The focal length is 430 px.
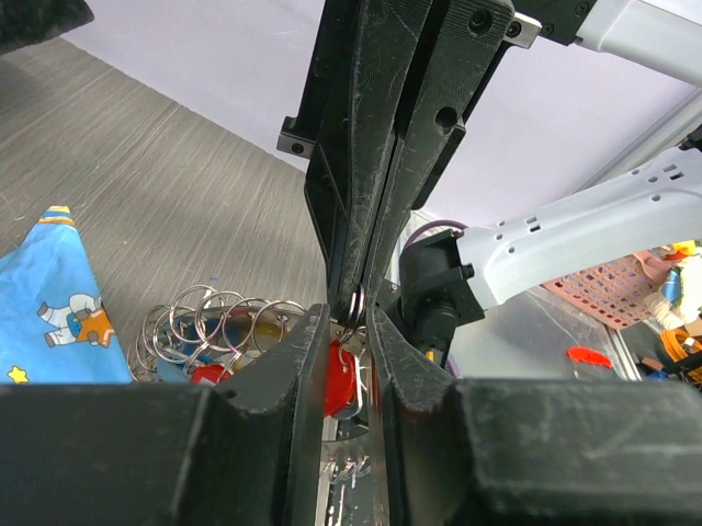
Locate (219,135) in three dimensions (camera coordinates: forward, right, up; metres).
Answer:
(0.579, -0.177, 0.175)

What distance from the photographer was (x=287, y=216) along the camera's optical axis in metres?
0.547

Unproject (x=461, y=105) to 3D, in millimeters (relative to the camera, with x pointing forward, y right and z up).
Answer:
(151, 39, 56)

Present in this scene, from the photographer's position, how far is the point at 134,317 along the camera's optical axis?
0.358m

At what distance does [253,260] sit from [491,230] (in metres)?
0.248

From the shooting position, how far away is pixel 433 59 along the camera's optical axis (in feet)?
0.470

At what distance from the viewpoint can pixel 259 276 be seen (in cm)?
45.8

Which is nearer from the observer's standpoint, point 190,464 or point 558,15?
point 190,464

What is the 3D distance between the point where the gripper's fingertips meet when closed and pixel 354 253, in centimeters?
2.1

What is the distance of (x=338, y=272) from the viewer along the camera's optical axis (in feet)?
0.514

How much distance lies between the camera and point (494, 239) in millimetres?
370

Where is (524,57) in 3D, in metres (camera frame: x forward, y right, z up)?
(0.553, 0.226, 0.269)

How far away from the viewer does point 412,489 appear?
61mm

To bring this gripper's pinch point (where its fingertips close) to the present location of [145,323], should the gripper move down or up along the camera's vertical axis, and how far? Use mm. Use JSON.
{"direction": "down", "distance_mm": 32}

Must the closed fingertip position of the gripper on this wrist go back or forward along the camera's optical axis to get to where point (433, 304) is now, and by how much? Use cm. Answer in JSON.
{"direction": "forward", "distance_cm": 22.9}

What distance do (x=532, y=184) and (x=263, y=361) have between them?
67.8cm

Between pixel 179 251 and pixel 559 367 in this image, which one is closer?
pixel 179 251

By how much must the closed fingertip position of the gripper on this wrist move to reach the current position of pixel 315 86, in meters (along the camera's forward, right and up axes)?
(0.032, -0.013, 0.093)

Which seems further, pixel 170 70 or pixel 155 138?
pixel 170 70

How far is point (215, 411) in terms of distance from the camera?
1.55 inches

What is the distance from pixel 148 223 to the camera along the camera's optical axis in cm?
42.6

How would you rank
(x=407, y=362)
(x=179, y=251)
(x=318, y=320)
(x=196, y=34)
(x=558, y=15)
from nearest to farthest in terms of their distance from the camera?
1. (x=407, y=362)
2. (x=318, y=320)
3. (x=558, y=15)
4. (x=179, y=251)
5. (x=196, y=34)

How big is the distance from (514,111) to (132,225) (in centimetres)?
51.4

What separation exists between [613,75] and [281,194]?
0.462 m

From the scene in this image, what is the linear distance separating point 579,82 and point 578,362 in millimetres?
420

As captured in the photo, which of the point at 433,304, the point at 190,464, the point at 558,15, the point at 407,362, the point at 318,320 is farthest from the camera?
the point at 433,304

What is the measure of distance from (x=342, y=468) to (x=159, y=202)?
12.63 inches
